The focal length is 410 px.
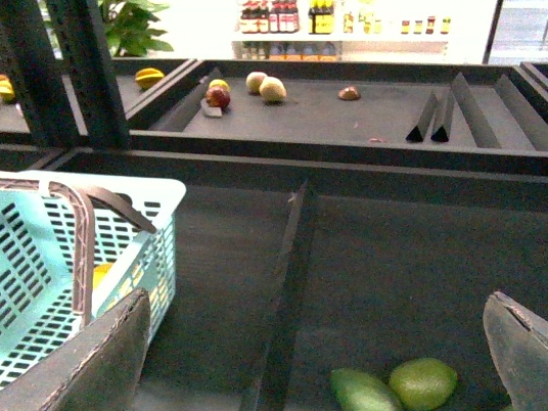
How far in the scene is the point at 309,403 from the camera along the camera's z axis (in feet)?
1.63

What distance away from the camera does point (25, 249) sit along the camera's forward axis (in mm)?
637

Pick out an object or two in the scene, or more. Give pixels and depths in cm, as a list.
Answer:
- basket (16, 259): 62.4 cm

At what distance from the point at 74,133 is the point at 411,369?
3.012 feet

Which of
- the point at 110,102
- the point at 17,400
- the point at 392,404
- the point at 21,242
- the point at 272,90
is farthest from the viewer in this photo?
the point at 272,90

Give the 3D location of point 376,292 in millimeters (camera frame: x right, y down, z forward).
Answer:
(167, 142, 656)

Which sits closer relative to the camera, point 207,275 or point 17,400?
point 17,400

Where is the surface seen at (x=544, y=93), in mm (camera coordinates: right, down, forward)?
(760, -315, 1122)

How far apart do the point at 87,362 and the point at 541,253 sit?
0.83 meters

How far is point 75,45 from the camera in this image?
0.84 meters

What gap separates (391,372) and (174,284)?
345mm

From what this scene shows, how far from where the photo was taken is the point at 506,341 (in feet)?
0.29

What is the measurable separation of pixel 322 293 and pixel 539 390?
592 millimetres

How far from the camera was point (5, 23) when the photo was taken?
0.81 meters

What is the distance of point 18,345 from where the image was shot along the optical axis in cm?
59.7

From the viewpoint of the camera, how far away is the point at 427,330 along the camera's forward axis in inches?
22.93

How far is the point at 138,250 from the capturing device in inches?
18.43
